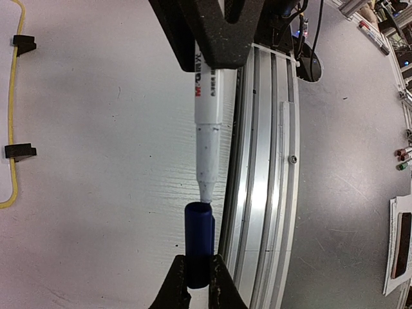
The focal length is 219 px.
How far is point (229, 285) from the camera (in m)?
0.067
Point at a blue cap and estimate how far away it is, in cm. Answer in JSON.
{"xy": [200, 239], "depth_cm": 8.2}
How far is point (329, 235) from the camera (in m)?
0.273
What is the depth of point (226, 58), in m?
0.065
